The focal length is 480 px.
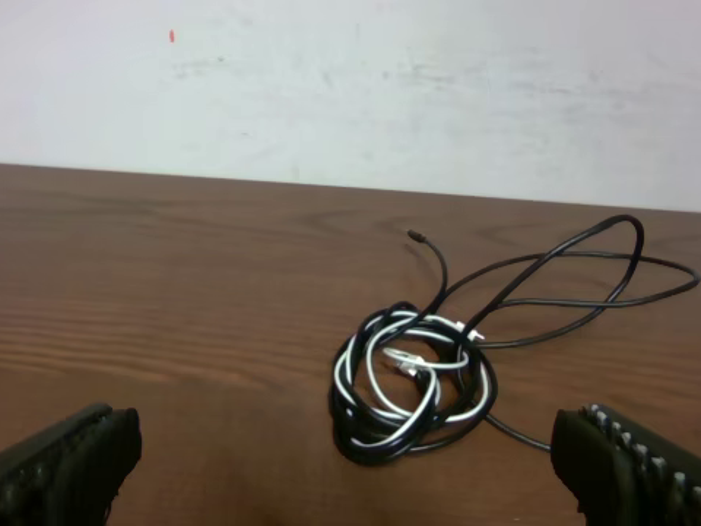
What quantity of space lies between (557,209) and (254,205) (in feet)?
1.228

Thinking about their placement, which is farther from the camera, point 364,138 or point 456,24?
point 364,138

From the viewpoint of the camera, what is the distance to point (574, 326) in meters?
0.396

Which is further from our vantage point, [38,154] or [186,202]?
[38,154]

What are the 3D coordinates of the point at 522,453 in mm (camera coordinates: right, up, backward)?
(105, -117, -290)

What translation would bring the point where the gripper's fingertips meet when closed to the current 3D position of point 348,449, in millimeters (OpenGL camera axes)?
(0, -73, -177)

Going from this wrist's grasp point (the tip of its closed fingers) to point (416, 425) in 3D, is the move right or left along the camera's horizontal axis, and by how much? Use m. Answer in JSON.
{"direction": "right", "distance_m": 0.039}

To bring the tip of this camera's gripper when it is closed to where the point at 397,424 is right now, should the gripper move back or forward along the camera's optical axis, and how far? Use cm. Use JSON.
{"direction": "forward", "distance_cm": 17.8}

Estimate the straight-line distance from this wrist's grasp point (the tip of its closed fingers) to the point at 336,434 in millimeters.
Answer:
203

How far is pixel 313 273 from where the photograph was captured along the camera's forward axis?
0.441m

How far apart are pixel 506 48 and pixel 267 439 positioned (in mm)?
469

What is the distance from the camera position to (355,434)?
0.276m

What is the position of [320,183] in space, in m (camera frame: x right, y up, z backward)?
(-0.038, 0.101, -0.606)

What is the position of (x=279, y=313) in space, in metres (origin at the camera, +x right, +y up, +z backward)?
(-0.058, -0.041, -0.389)

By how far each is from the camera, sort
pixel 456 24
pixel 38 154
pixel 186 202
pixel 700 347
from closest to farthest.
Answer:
pixel 700 347 → pixel 456 24 → pixel 186 202 → pixel 38 154

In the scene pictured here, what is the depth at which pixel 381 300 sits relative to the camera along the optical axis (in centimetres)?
41.4

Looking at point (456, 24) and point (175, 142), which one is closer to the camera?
point (456, 24)

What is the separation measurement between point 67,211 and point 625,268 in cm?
59.7

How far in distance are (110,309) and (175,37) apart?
31.8cm

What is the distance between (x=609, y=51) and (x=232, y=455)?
0.551 metres

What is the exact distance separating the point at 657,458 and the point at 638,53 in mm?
584

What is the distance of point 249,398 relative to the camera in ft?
1.024

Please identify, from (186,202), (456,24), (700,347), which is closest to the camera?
(700,347)

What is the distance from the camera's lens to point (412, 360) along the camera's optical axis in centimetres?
32.2

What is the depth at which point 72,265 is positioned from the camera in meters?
0.428

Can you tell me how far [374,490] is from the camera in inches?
10.36

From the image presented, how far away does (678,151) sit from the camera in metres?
0.574
